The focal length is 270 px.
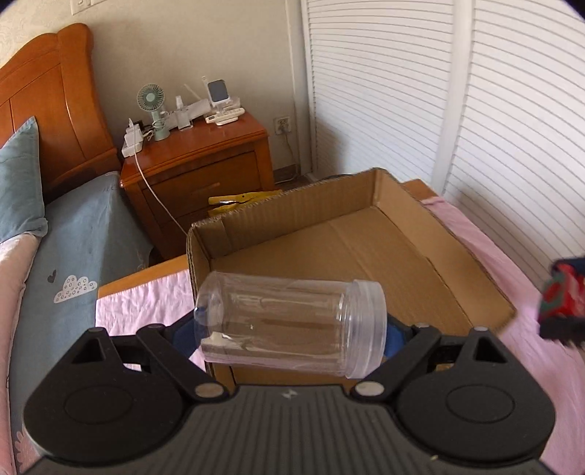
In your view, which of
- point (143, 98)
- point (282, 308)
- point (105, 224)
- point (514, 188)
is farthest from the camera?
point (143, 98)

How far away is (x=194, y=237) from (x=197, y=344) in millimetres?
191

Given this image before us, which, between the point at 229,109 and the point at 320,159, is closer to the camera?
the point at 229,109

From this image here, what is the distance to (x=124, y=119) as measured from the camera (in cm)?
84.9

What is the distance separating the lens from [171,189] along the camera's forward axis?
77.3 cm

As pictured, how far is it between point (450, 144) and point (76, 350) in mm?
685

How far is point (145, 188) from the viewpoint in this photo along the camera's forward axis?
2.384 feet

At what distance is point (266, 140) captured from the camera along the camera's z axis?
81.1cm

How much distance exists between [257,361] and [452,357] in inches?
3.30

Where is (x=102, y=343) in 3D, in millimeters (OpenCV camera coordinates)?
(-62, 33, 71)

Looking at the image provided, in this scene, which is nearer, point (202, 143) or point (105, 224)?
point (105, 224)

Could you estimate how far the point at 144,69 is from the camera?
77.5 centimetres

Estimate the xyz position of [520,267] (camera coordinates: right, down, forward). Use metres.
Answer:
(0.505, 0.048, 0.431)

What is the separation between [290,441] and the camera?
0.043 metres

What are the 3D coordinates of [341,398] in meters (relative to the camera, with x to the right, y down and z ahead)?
(0.013, 0.036, 0.056)

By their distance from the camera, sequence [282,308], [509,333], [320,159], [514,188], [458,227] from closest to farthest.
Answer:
1. [282,308]
2. [509,333]
3. [458,227]
4. [514,188]
5. [320,159]

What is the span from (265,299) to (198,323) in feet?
0.111

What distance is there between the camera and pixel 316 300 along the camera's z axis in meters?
0.125

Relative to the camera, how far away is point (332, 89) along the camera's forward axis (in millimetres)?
938

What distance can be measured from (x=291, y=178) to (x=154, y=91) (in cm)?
85.5

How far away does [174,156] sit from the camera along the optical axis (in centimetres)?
72.9

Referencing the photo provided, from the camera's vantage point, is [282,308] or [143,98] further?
[143,98]

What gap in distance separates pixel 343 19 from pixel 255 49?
418mm
